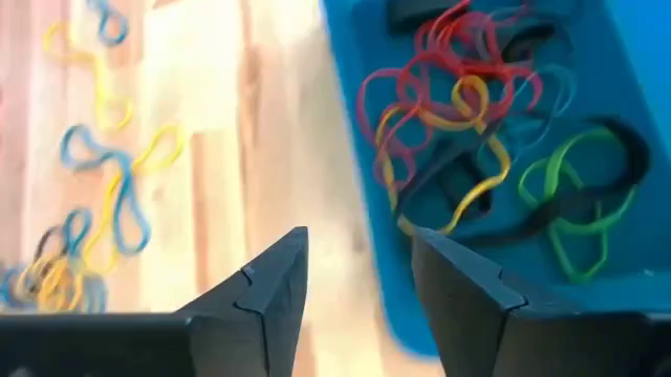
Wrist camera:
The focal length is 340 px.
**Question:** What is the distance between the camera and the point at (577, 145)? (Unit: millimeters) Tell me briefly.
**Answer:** Depth: 209 millimetres.

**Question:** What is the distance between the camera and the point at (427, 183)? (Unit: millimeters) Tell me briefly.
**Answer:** Depth: 225 millimetres.

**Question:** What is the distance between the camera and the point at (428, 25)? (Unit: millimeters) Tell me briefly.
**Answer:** Depth: 238 millimetres.

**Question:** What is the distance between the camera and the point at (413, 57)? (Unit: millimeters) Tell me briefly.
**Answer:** Depth: 243 millimetres.

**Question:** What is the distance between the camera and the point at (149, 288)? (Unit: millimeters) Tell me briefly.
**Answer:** Depth: 267 millimetres.

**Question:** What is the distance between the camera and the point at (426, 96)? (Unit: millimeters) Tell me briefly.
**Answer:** Depth: 236 millimetres.

